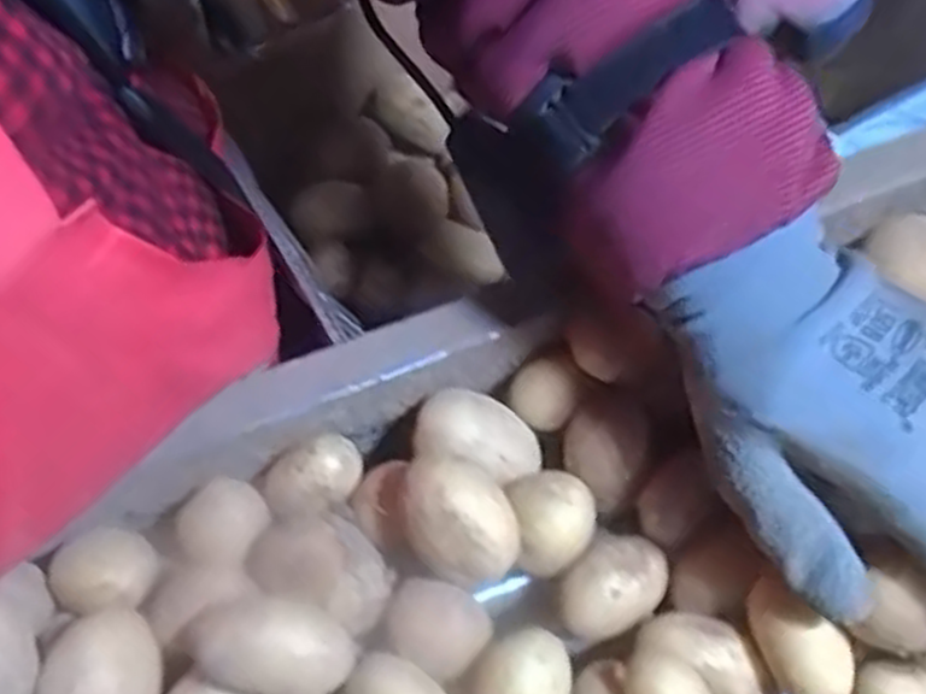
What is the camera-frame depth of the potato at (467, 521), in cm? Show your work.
Edges: (460, 457), (460, 585)
Real size across the view ~ 5.2 cm
Size in pixels = 585 - 457 = 128 px
Focal length ~ 960 px
Depth = focal length * real size / size in pixels = 960 * 5.2 / 128 = 39.0 cm
